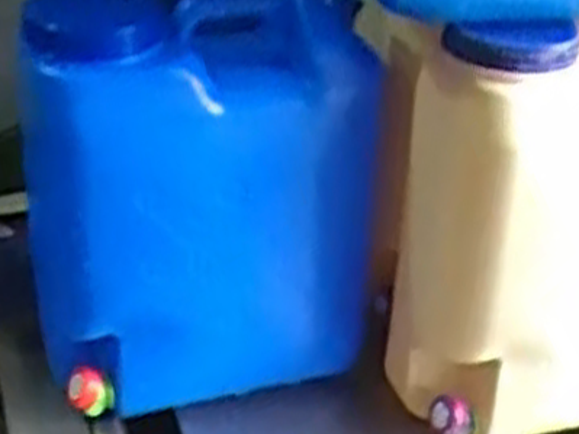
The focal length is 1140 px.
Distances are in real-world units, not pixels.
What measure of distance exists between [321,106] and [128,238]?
21.4 centimetres

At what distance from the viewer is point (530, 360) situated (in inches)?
41.19

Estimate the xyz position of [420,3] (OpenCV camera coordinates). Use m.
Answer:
(0.103, -0.168, 0.897)

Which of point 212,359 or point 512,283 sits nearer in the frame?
point 512,283

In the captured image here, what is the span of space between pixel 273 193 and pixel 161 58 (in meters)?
0.205

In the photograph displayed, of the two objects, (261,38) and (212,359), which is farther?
(212,359)

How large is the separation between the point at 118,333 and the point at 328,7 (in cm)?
36.4

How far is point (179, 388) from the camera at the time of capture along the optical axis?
1.145m

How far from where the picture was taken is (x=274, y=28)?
3.321 ft

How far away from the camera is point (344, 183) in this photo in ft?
3.632

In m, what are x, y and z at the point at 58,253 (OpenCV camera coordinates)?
(-0.220, 0.035, 1.088)

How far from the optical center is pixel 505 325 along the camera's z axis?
1024 mm

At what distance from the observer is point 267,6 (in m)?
1.009

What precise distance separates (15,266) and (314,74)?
422 millimetres

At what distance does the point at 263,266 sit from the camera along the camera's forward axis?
111.1 cm

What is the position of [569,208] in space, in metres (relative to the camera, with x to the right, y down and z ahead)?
(0.248, -0.008, 1.004)

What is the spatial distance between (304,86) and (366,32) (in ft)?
0.273

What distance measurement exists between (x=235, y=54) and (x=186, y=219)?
15.9 centimetres

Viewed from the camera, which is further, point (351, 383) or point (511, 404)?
point (351, 383)

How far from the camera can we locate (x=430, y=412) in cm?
110.9

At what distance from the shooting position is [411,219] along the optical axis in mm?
1091
